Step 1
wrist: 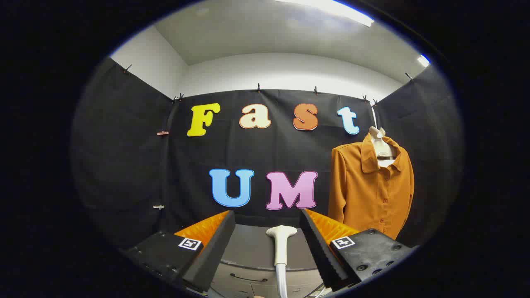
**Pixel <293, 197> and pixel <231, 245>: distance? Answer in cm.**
61.7

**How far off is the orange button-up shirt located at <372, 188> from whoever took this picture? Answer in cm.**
36.0

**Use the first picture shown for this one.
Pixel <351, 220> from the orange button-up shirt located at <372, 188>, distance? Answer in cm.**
15.1

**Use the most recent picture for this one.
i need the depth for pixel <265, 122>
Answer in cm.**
100.5

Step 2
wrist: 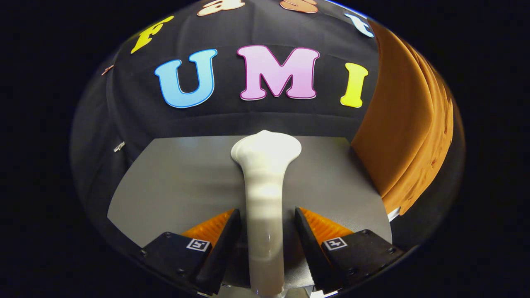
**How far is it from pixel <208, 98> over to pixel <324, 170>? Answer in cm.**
60.4

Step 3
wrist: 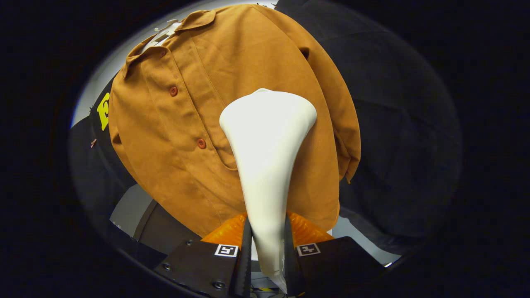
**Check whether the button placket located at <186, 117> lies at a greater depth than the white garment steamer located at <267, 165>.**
Yes.

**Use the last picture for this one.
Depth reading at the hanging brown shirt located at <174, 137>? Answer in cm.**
16.7

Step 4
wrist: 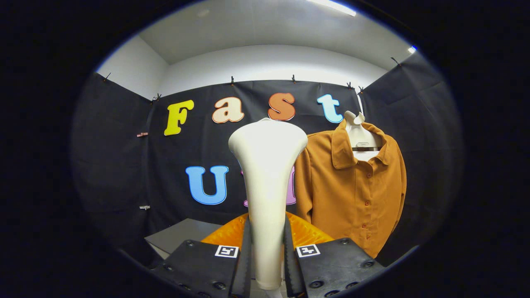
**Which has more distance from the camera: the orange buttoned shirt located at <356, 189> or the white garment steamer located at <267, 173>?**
orange buttoned shirt

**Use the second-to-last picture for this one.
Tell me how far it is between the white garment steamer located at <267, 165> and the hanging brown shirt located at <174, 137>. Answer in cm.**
15.4

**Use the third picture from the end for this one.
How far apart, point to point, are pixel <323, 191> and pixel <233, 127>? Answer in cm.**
60.4

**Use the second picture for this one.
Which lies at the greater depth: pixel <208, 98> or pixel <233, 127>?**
pixel <233, 127>

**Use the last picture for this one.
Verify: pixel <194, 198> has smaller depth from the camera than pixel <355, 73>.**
Yes.

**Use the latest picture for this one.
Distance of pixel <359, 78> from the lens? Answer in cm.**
102.8

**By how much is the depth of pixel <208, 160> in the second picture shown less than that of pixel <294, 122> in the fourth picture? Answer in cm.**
70.0

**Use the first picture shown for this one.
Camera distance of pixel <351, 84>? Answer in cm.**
109.8

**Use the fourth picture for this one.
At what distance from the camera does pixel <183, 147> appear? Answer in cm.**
87.9

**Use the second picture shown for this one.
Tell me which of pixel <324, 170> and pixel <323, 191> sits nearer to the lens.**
pixel <323, 191>

